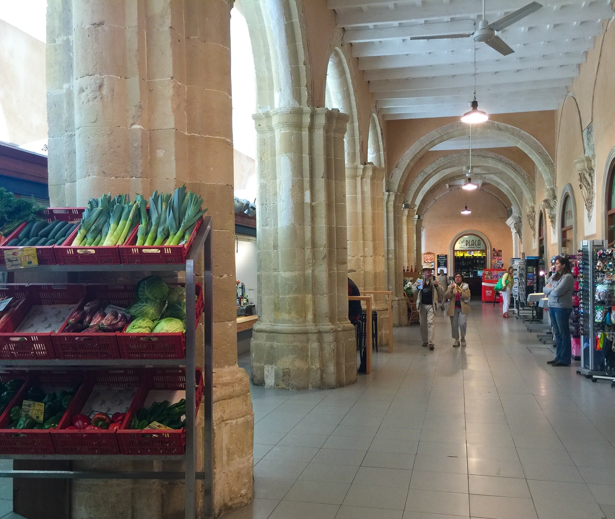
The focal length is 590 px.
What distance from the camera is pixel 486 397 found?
6.50 metres

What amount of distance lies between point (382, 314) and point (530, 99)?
21.6 feet

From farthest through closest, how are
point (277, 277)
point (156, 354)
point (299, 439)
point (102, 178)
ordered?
point (277, 277) → point (299, 439) → point (102, 178) → point (156, 354)

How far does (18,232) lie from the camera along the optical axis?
2.90 m

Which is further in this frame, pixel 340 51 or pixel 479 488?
pixel 340 51

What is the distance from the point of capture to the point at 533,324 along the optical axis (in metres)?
14.5

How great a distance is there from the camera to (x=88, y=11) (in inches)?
133

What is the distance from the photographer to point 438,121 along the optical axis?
51.2 ft

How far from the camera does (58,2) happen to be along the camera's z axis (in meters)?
3.65

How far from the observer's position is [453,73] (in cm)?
1180

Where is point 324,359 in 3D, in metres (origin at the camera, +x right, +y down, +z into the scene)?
(0.20, 1.19, 7.07)

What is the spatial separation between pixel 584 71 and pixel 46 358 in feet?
37.4

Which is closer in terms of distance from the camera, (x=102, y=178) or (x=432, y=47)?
(x=102, y=178)

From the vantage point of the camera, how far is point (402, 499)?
3.65 m

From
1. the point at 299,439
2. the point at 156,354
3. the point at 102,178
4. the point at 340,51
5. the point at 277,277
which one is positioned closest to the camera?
the point at 156,354

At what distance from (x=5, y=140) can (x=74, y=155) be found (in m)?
2.61

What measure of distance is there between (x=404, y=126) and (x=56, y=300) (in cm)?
1365

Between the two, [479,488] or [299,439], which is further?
[299,439]

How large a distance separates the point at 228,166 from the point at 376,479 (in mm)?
2298

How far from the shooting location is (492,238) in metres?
30.8

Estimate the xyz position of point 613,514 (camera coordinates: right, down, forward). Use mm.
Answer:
(1742, 1450, 3377)

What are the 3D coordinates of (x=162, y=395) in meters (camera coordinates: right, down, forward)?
(-0.77, 0.73, 3.17)

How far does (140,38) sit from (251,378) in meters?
4.90
